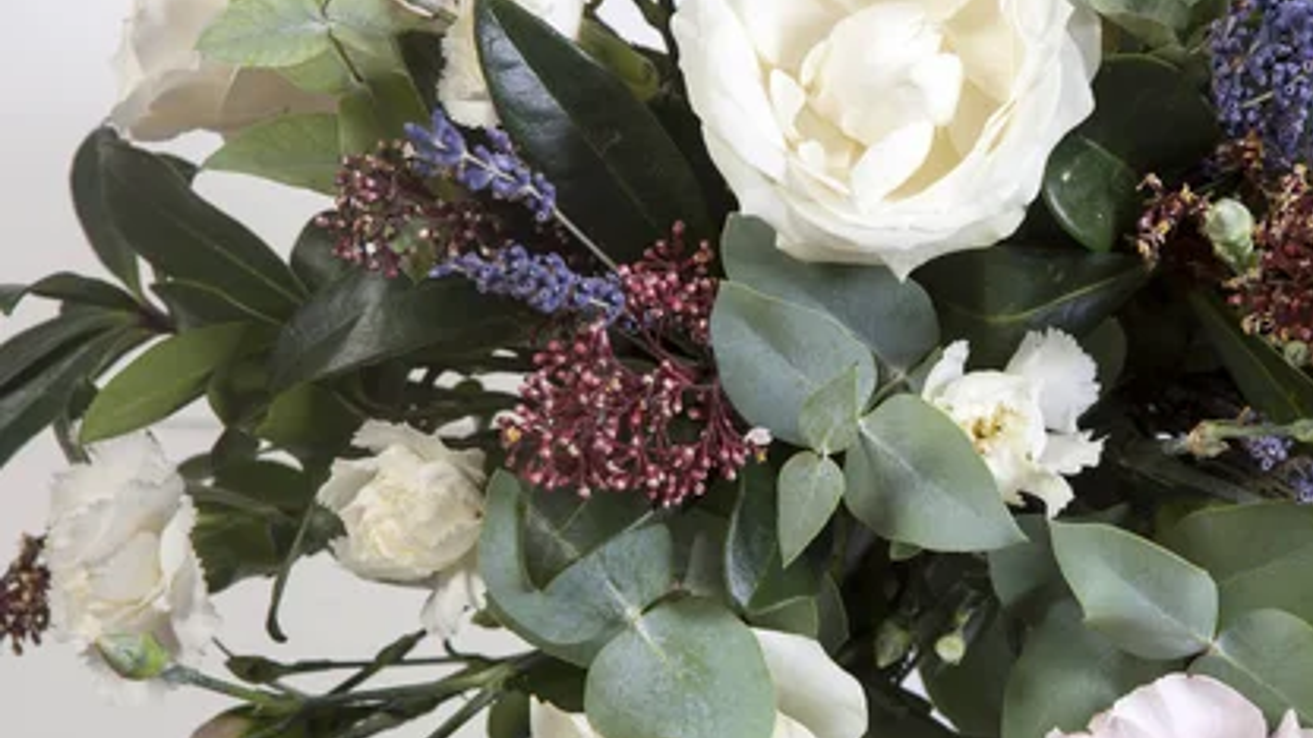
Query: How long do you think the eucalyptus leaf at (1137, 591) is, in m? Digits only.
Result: 0.035
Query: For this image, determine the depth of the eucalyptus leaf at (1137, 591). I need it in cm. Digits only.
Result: 55.2
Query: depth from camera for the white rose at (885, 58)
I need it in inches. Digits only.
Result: 21.5
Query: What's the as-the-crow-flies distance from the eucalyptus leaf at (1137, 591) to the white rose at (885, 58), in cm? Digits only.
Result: 10.9
